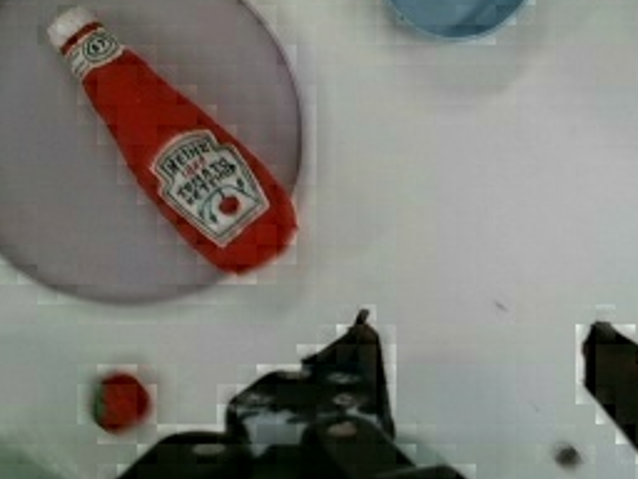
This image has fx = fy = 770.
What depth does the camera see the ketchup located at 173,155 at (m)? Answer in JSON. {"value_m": 0.484}
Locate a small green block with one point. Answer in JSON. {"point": null}
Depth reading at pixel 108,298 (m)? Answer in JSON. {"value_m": 0.555}
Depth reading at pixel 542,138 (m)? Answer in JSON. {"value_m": 0.546}
